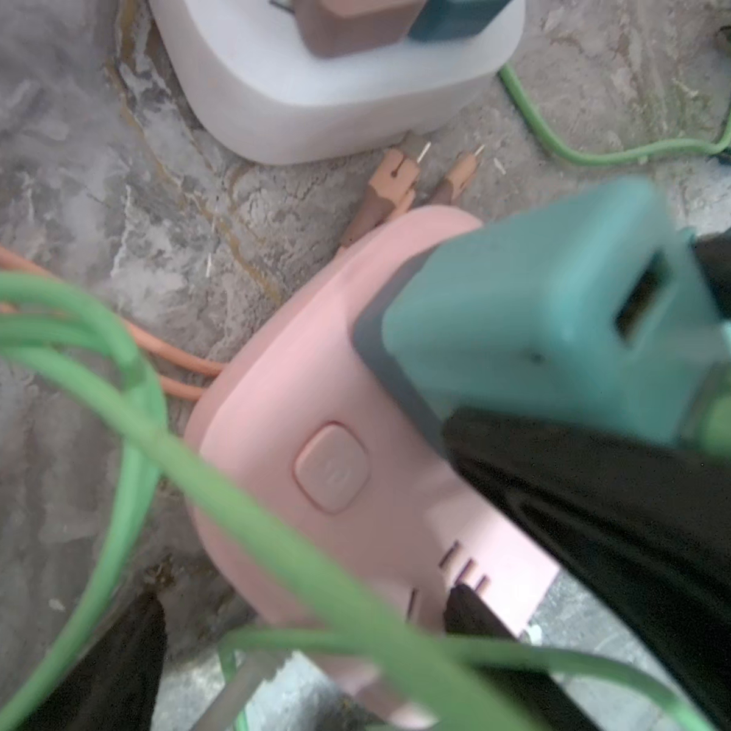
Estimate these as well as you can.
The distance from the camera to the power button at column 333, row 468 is 8.6 centimetres.
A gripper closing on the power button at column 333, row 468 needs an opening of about 1.5 centimetres.
